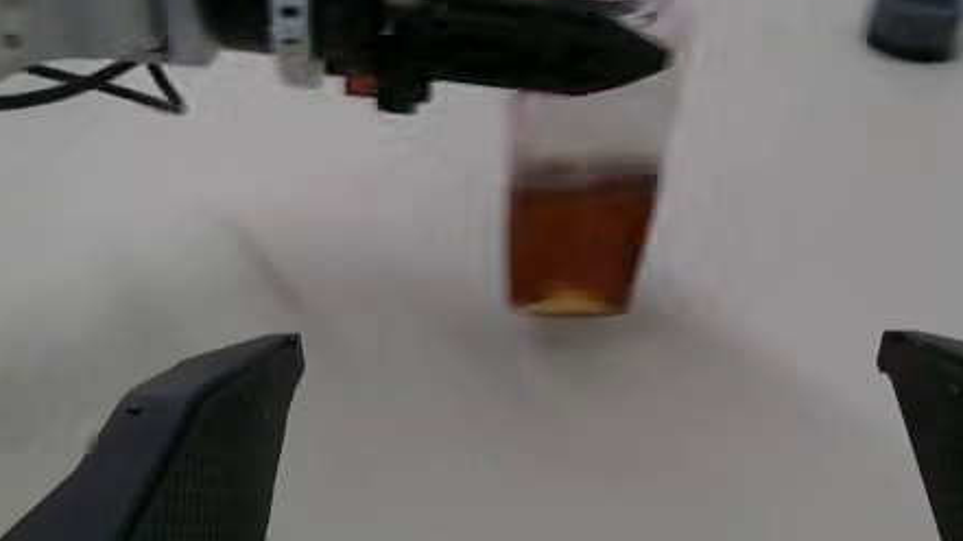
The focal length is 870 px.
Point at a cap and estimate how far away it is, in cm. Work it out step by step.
Pixel: (918, 18)
Opposite edges: (874, 10), (958, 34)
Span in the image = sqrt((958 - 874)**2 + (34 - 10)**2) = 87 px
Real span ~ 6.1 cm
Distance from the camera = focal length * real span / span in the image = 870 * 6.1 / 87 = 61.0 cm
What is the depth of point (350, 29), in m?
0.274
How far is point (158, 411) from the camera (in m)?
0.074
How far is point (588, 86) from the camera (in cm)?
28.2
